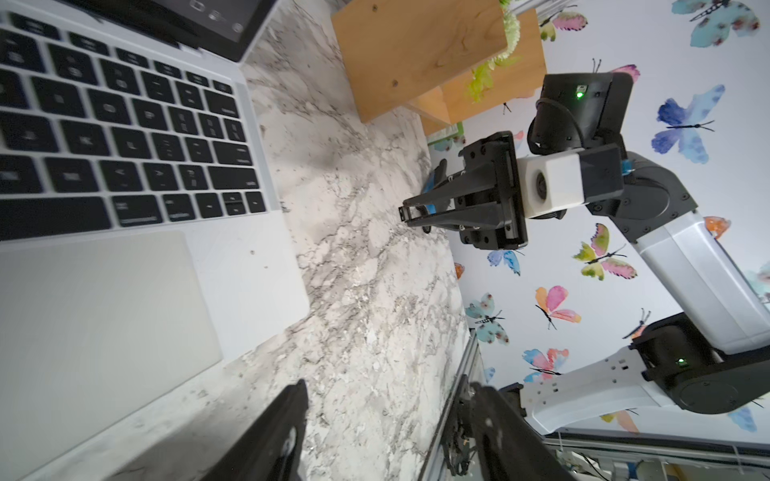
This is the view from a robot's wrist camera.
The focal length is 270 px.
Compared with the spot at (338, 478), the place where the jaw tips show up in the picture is higher.
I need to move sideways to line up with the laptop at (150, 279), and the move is 14 cm to the left.
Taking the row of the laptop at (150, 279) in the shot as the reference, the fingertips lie below it.
